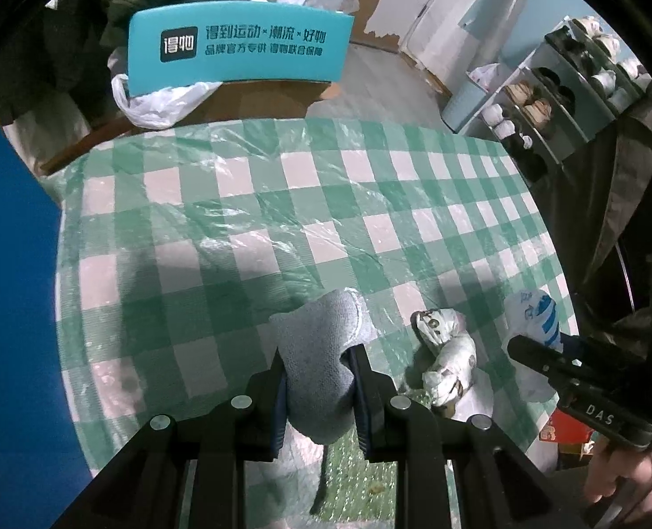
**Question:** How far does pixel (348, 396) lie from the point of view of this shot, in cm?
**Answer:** 8.8

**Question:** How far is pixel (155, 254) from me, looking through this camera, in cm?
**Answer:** 16.0

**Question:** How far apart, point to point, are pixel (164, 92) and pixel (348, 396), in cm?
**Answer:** 42.2

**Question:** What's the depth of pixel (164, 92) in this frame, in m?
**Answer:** 0.276

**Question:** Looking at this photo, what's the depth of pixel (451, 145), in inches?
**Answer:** 12.3

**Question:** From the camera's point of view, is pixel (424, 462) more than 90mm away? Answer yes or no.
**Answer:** no

